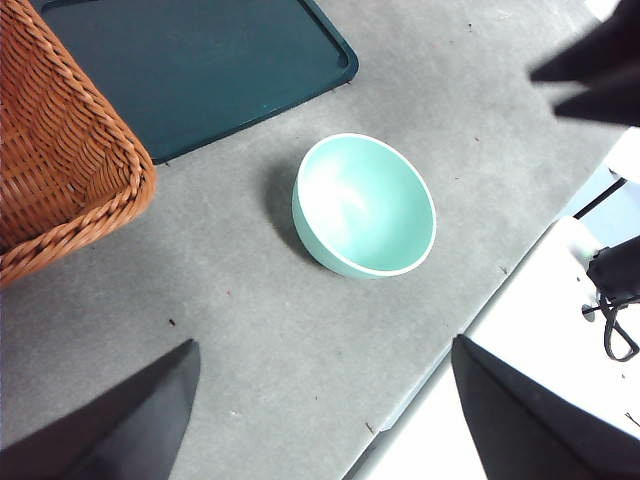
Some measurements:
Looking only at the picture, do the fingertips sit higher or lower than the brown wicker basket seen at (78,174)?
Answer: lower
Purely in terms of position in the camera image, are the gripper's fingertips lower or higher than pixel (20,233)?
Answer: lower
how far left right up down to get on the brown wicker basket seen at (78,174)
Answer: 6.4 in left, 0.3 in up
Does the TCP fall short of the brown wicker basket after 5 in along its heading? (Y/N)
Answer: Y
